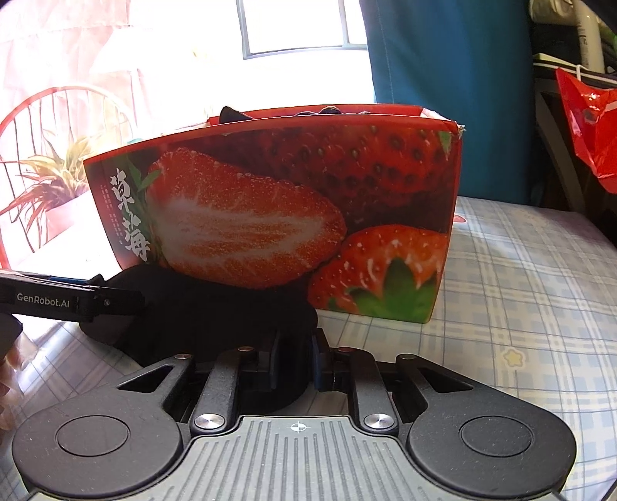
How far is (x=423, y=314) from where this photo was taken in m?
0.176

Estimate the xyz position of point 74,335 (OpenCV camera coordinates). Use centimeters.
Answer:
(-19.9, 6.0, 19.9)

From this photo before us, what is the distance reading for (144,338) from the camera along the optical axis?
17.8 centimetres

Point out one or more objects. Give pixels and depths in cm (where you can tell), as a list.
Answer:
- blue cloth (451,77): 30.7 cm
- red plastic bag (590,127)
- box (289,216): 16.9 cm

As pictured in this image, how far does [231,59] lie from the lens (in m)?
0.795

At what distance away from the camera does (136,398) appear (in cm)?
6.1

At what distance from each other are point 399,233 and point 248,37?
88.65 inches

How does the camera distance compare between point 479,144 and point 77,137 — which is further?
point 77,137

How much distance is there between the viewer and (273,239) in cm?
18.3

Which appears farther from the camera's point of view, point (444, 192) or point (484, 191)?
point (484, 191)

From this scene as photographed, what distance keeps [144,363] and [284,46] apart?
221.4 centimetres

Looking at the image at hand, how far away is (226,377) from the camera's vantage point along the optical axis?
0.253ft

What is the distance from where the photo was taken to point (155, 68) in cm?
55.2

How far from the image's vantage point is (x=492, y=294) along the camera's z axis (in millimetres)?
193

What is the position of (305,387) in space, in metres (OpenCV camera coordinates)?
(0.006, 0.058, 0.135)

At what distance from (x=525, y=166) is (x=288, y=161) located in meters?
0.422

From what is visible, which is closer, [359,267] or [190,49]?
[359,267]

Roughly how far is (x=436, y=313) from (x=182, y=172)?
0.203 metres
